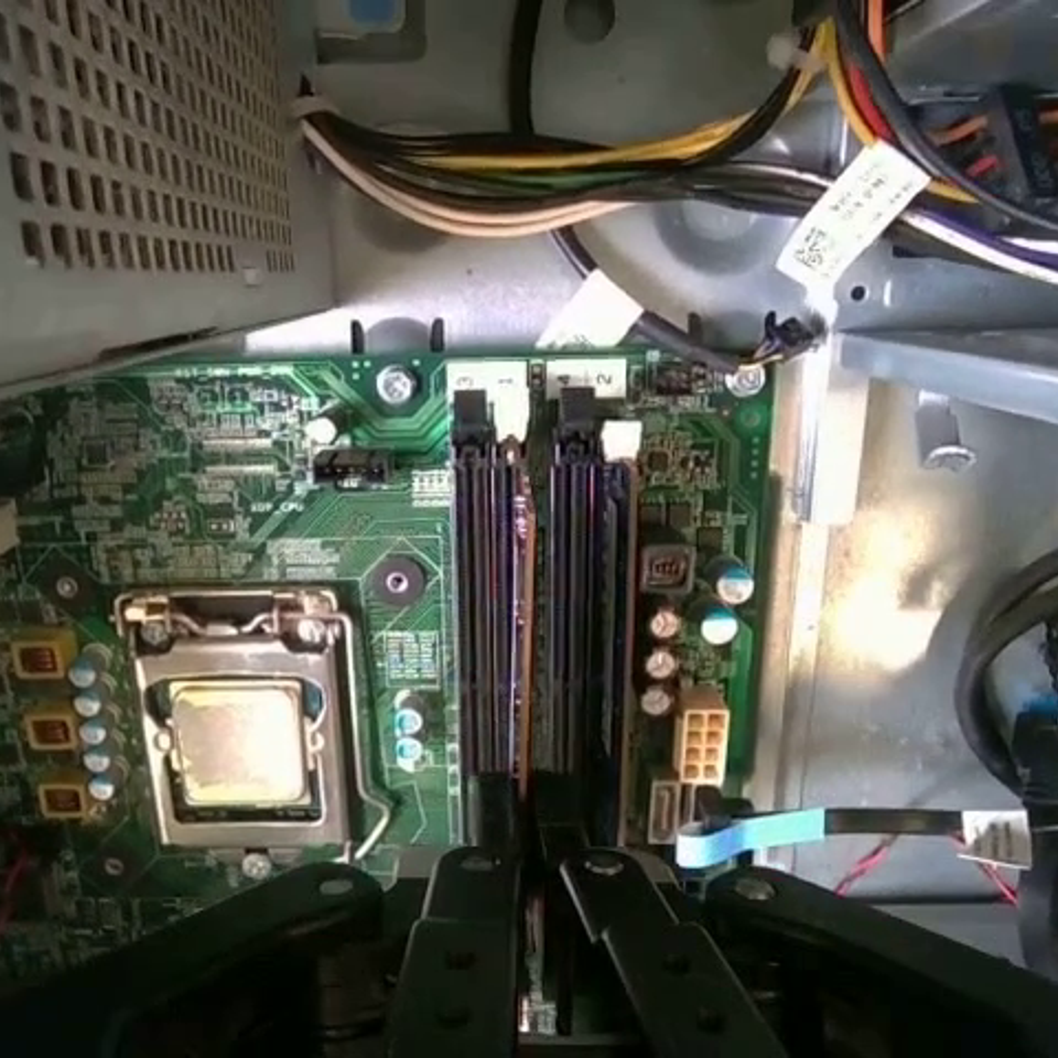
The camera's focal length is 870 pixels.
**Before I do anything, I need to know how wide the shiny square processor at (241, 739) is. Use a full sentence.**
The real-world width of the shiny square processor at (241, 739) is close to 30 millimeters.

